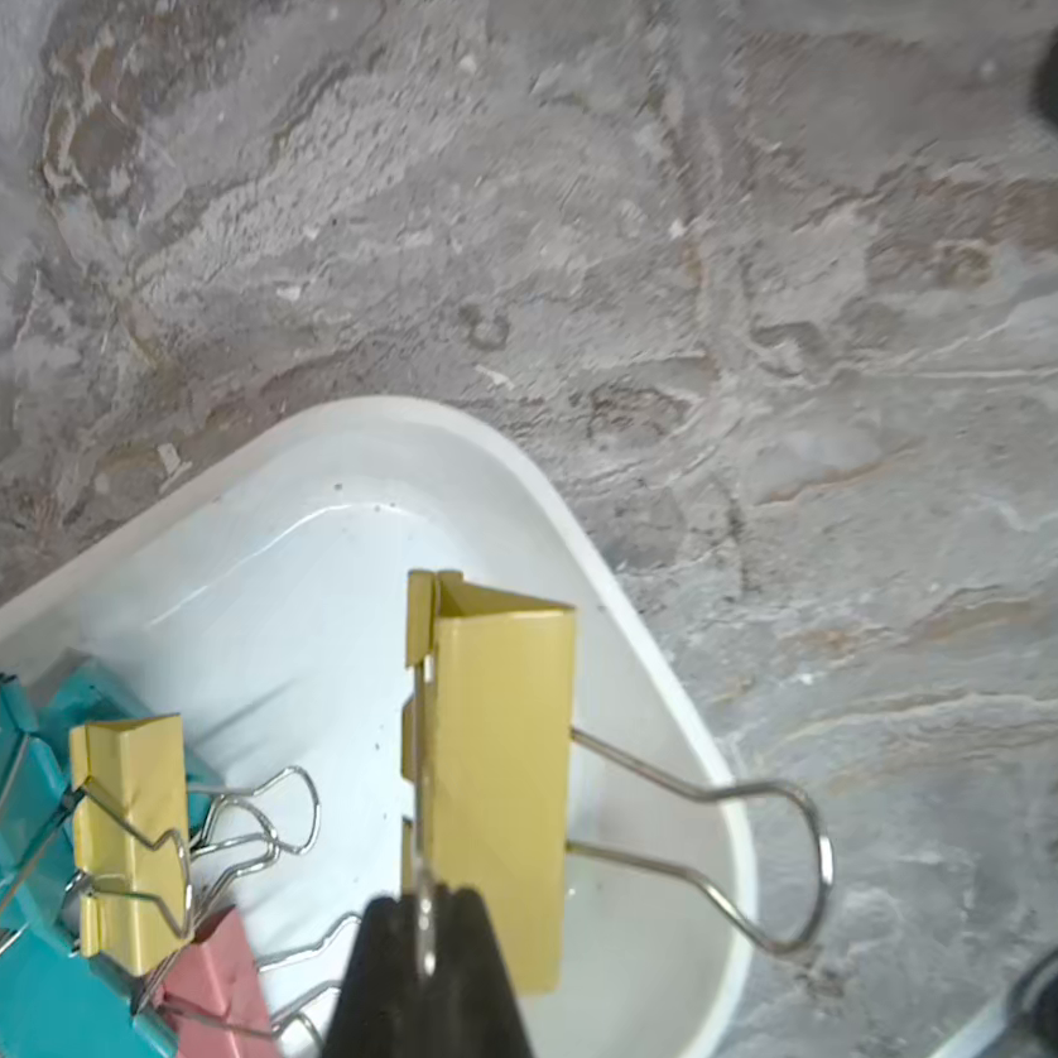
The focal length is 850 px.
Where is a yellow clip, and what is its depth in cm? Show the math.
Pixel: (128, 758)
Opposite edges: (75, 851), (182, 844)
Apparent size = sqrt((182 - 75)^2 + (851 - 844)^2) = 107 px
Physical size: about 2.5 cm
Distance = focal length * physical size / apparent size = 850 * 2.5 / 107 = 19.9 cm
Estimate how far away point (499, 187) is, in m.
0.278
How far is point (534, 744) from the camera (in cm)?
10.7
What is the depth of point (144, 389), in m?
0.250
